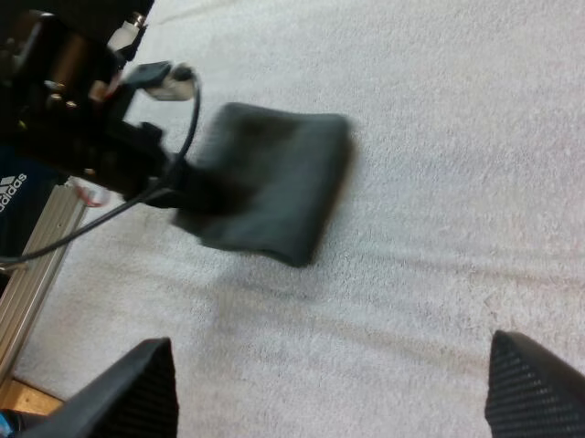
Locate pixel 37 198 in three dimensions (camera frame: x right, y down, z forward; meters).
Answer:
(-0.388, -0.043, 0.830)

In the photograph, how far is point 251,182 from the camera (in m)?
0.593

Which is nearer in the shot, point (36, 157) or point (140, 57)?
point (36, 157)

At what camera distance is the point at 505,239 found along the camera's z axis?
0.439m

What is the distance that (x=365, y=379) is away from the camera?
45.0cm

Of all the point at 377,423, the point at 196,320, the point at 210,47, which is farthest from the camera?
the point at 210,47

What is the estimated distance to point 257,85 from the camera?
2.227 ft

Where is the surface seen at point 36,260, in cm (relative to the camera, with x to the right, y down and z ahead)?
(-35.7, 4.5, 76.3)

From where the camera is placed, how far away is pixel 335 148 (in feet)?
1.853

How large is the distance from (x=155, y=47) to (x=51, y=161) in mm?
454

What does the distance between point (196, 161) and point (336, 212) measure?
213mm

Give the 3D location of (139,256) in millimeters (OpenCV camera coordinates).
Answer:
(-188, 34, 656)

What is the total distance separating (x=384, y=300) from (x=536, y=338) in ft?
0.397

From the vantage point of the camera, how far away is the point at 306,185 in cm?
56.7

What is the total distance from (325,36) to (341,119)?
129 millimetres

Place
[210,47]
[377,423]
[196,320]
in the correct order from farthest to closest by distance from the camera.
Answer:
1. [210,47]
2. [196,320]
3. [377,423]

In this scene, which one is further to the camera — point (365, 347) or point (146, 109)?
point (146, 109)

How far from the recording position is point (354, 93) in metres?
0.589

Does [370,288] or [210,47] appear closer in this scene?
[370,288]

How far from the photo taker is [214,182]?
0.584 metres

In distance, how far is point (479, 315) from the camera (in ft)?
1.393

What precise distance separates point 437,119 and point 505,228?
0.133 m

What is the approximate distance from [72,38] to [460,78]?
0.338 m
